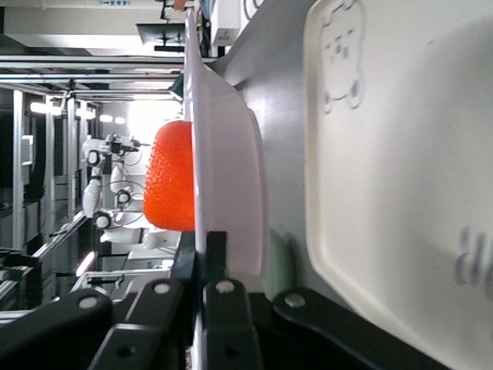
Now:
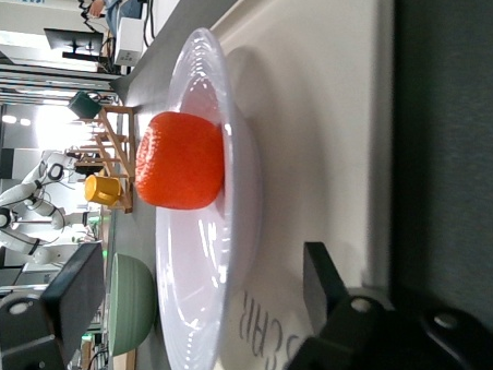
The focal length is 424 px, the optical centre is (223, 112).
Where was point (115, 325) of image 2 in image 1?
hidden
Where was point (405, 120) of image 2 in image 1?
out of view
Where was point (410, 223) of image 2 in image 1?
out of view
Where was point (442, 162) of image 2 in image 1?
out of view
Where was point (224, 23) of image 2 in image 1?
out of view
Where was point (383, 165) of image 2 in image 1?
out of view
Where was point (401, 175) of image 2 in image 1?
out of view
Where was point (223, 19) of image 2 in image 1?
out of view
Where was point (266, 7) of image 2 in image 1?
out of view
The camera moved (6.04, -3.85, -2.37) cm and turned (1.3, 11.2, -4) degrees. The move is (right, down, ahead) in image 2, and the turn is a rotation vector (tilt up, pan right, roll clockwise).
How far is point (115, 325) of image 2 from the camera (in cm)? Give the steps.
Match in image 1: hidden, so can't triangulate
Depth ≈ 53.7 cm
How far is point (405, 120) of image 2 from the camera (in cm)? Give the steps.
Match in image 1: out of view, so can't triangulate
Depth ≈ 13.3 cm
